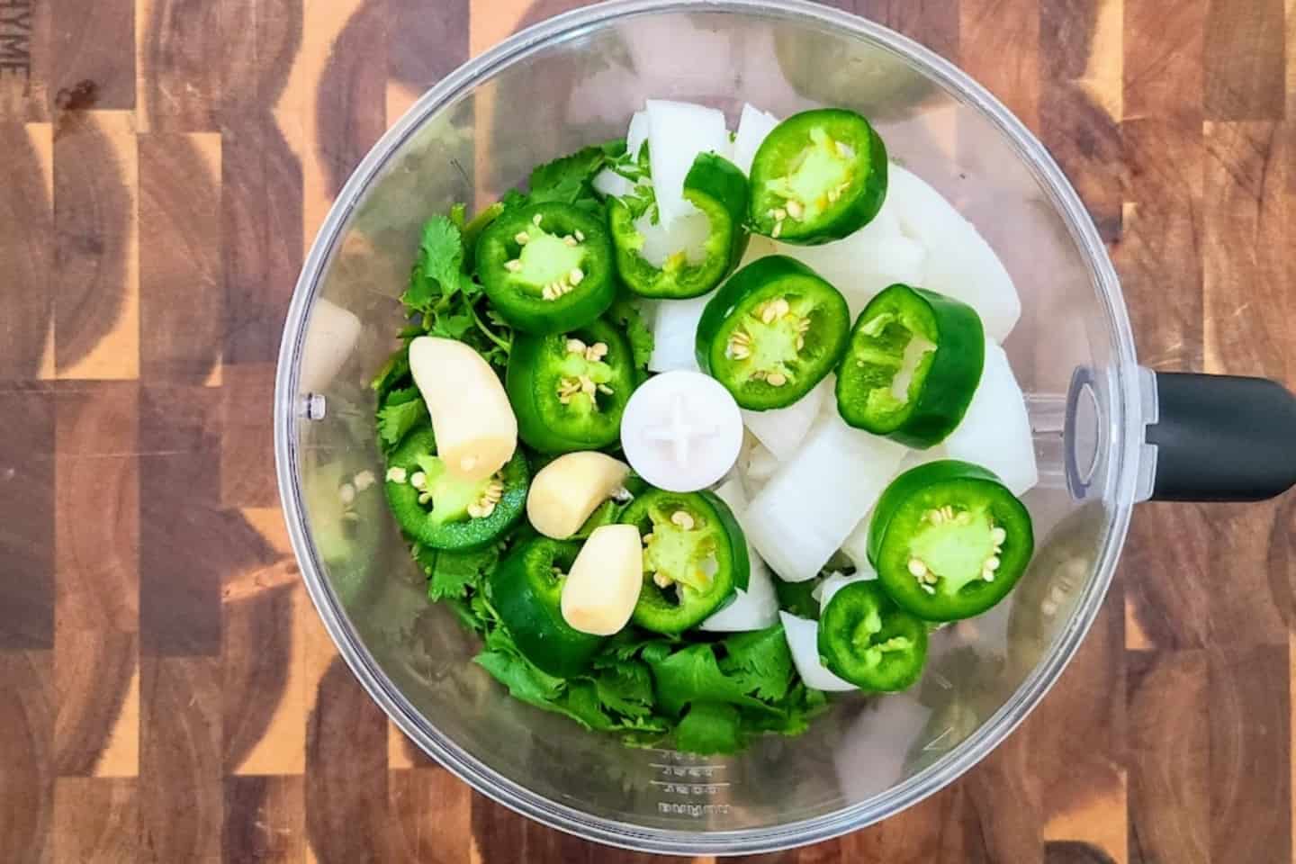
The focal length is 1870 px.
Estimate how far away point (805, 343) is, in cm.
36.5
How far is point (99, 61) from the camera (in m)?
0.405
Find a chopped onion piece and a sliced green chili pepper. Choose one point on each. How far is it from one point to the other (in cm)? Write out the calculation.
Chopped onion piece: pixel (954, 251), depth ≈ 37.7 cm
Sliced green chili pepper: pixel (949, 540), depth ≈ 35.5 cm
Difference in the image plane ≈ 5.7 cm
Depth difference = 37.7 - 35.5 = 2.2 cm
Distance = sqrt(difference in the image plane^2 + depth difference^2) = sqrt(5.7^2 + 2.2^2) = 6.1 cm
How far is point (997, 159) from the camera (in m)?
0.389
